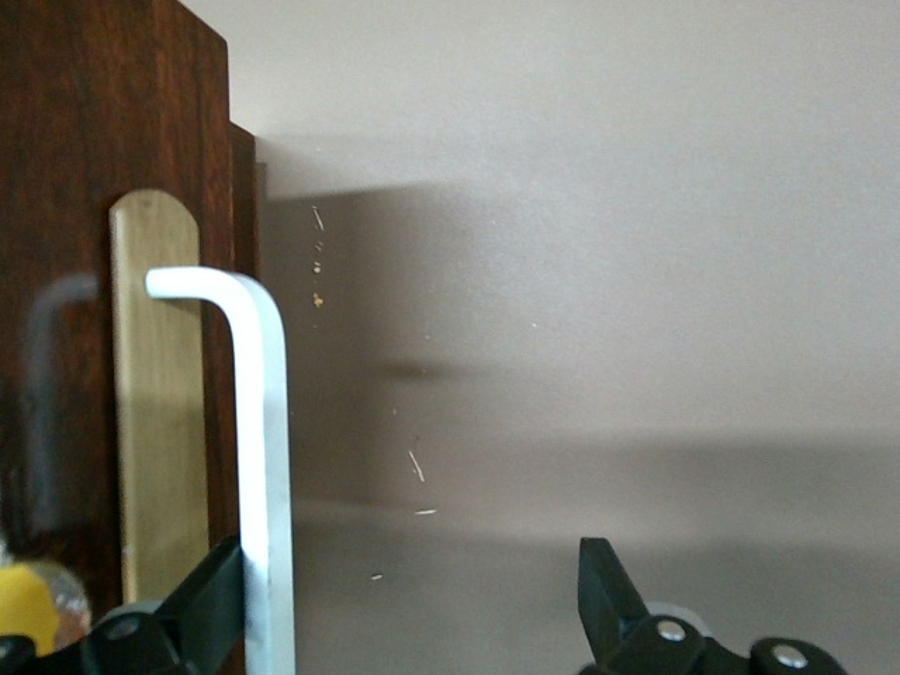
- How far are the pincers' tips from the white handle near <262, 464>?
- Around 6 centimeters, I'd say.
